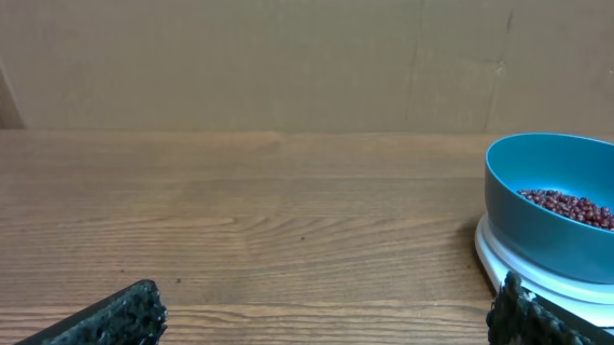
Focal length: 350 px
Q1. So is the blue bowl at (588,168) left of the fingers, or right of them?
A1. Right

Q2. How far should I advance the hand so its fingertips are level with the blue bowl? I need it in cm.
A2. 25.4 cm

